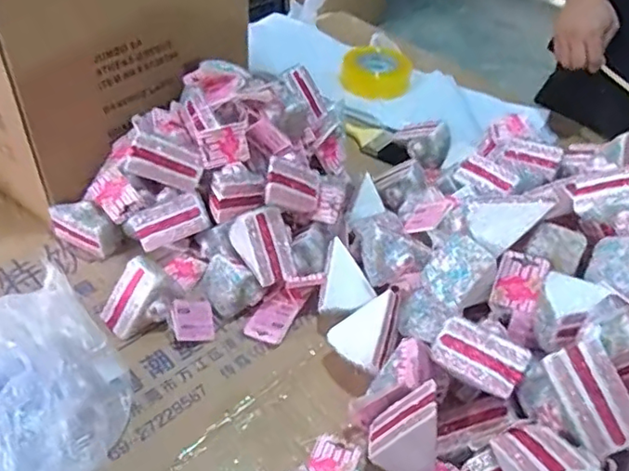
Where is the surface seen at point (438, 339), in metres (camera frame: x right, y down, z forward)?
(0.123, 0.104, 0.585)

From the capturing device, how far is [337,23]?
132.0cm

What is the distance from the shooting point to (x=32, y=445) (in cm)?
51.6

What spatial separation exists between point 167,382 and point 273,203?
23.1 cm

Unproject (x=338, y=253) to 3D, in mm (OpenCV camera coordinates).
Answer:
(28, 20, 684)

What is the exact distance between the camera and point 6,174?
29.69 inches

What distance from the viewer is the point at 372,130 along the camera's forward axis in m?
1.05

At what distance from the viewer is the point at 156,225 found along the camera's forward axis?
29.09 inches

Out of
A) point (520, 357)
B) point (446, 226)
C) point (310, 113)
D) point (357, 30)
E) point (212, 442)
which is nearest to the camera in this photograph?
point (520, 357)

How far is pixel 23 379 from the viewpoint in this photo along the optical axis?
550 mm

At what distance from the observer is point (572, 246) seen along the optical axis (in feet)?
1.96

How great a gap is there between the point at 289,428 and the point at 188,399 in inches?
4.44

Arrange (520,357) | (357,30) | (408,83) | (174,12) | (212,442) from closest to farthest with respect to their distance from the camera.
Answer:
(520,357)
(212,442)
(174,12)
(408,83)
(357,30)

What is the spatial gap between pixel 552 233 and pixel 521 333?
0.352 feet

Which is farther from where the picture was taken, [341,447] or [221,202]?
[221,202]

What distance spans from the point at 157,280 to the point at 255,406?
180 mm

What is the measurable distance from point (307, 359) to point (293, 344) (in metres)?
0.03

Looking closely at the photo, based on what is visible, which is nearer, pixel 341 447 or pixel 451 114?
pixel 341 447

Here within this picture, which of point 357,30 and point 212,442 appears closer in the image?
point 212,442

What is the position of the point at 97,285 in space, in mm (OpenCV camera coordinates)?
(-266, 62, 726)

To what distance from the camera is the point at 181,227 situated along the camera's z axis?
742mm

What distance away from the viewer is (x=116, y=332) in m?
0.68

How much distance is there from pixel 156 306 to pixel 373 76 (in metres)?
0.64
